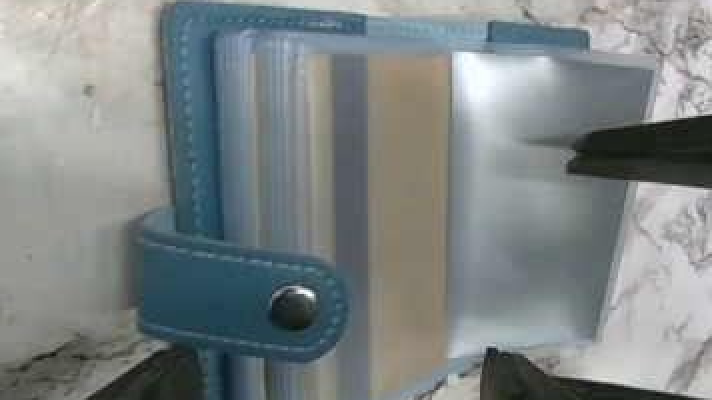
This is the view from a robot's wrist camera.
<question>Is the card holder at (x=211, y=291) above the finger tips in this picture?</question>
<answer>yes</answer>
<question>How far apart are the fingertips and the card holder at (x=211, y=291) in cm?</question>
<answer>2.9 centimetres</answer>
